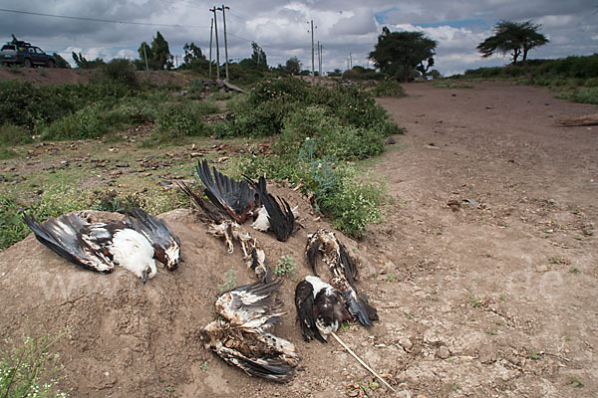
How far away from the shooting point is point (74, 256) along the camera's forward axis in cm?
212

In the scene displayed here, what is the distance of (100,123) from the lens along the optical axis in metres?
10.5

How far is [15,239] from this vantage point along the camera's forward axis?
289 cm

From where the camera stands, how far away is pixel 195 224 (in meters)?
3.30

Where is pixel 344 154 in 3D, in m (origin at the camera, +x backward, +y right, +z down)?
(-7.70, 0.93, -0.91)

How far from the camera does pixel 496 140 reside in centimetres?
931

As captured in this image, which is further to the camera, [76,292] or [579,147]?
[579,147]

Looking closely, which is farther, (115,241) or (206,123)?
(206,123)

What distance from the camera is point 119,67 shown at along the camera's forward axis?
21219mm

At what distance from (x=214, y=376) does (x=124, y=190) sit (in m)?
4.17

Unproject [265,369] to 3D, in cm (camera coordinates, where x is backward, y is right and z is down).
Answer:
(-226, -20, 102)

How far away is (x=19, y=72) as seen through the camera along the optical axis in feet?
70.8

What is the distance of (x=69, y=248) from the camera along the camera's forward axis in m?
2.17

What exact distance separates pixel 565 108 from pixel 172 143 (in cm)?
1339

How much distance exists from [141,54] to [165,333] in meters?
43.8

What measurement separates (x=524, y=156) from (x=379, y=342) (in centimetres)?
688

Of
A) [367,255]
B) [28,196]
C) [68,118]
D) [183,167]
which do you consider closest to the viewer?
[367,255]

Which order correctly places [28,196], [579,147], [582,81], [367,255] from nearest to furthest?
[367,255]
[28,196]
[579,147]
[582,81]

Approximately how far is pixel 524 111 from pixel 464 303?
12702 mm

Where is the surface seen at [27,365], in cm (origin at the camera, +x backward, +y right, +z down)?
(-165, -119, 73)

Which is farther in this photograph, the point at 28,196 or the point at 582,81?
the point at 582,81

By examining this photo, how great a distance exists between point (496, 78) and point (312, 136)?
2945 centimetres

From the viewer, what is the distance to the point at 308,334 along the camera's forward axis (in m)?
2.69
